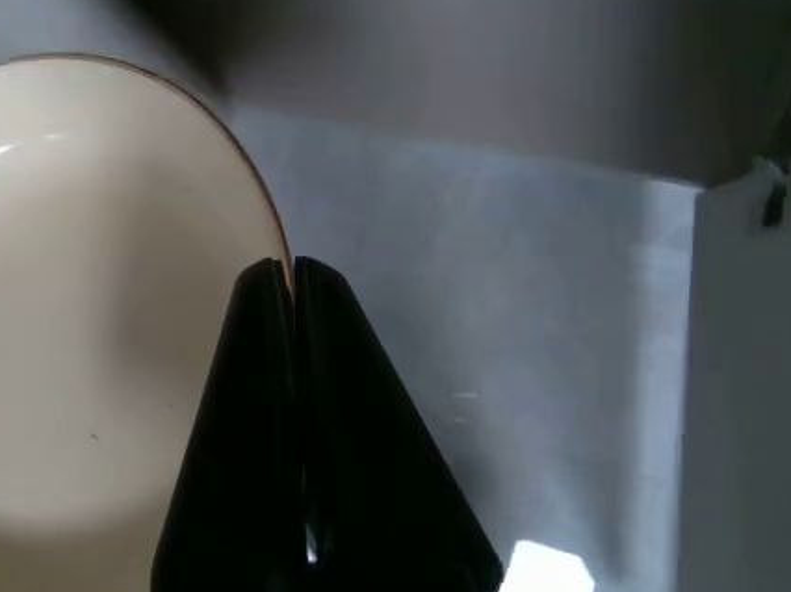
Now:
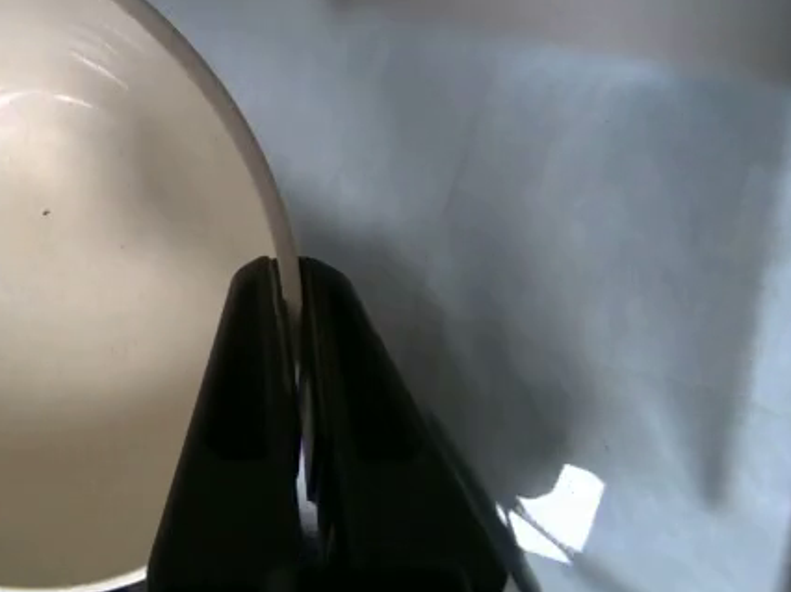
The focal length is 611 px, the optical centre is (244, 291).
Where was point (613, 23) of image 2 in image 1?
[459, 119]
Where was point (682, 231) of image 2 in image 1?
[562, 305]
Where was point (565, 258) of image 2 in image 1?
[458, 332]
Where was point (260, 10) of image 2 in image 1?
hidden
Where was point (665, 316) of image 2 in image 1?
[554, 387]
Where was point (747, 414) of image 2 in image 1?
[639, 483]
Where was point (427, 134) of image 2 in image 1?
[328, 218]
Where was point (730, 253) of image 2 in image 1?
[607, 325]
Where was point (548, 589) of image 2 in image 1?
out of view
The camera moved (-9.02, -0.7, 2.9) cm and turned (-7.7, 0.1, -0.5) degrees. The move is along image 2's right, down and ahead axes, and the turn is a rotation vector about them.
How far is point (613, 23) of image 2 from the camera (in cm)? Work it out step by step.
Same point in image 1: (459, 119)
Lens distortion: small
Without the rotation = (459, 119) rotated by (7.7, -0.1, 0.5) degrees = (470, 28)
Parallax in x = 470 − 613 = -143 px
Pixels from centre = 470 − 244 = 226 px
Depth = (focal length × move right − pixels from centre × move ahead) ÷ parallax = (611 × (-9.02) − 226 × 2.9) ÷ (-143) = (-5511.22 − 655.4) ÷ (-143) = -6166.62 ÷ (-143) = 43.1 cm
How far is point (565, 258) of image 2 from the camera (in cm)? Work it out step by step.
Same point in image 1: (458, 332)
Lens distortion: small
Without the rotation = (458, 332) rotated by (7.7, -0.1, 0.5) degrees = (457, 252)
Parallax in x = 457 − 565 = -108 px
Pixels from centre = 457 − 244 = 213 px
Depth = (focal length × move right − pixels from centre × move ahead) ÷ parallax = (611 × (-9.02) − 213 × 2.9) ÷ (-108) = (-5511.22 − 617.7) ÷ (-108) = -6128.92 ÷ (-108) = 56.7 cm
